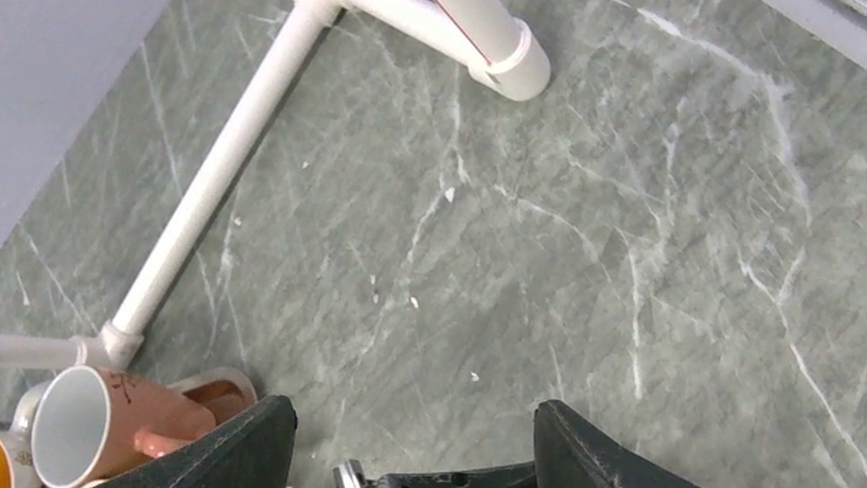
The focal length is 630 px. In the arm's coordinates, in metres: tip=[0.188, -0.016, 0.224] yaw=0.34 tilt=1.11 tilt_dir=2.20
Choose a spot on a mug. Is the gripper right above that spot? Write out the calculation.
Mug: at (113, 419)
Where the gripper would land: (633, 425)
Gap right in the image ~ -0.294 m
Gap up in the image ~ 0.004 m
Image right, in the arm's axes = (cos(yaw), sin(yaw)) = (cos(0.34), sin(0.34)) = (0.943, 0.333)
Image up, in the arm's axes = (-sin(yaw), cos(yaw)) = (-0.333, 0.943)
Move = gap right * image right + gap up * image up = -0.294 * (0.943, 0.333) + 0.004 * (-0.333, 0.943) = (-0.279, -0.094) m
New position = tip + move = (0.188, -0.016) + (-0.279, -0.094) = (-0.091, -0.110) m
Distance to move = sqrt((-0.279)**2 + (-0.094)**2) = 0.294 m
Lined up (within 0.02 m)? 0.294 >= 0.02, so no
